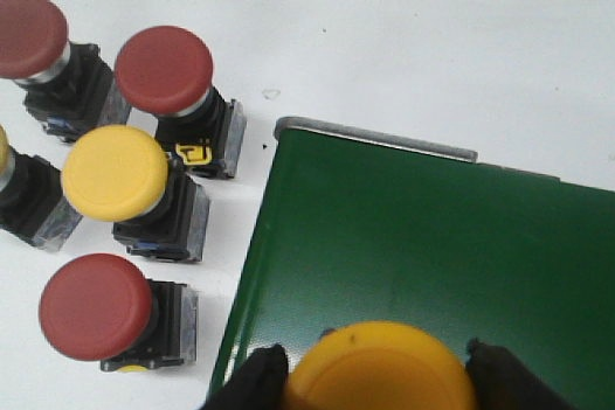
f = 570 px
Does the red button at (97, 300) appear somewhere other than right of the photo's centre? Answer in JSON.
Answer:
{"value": "yes"}
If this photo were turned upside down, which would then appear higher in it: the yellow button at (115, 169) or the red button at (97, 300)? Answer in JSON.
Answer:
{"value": "the red button"}
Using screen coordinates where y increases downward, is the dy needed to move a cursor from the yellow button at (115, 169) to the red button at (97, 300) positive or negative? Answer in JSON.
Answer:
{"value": "positive"}
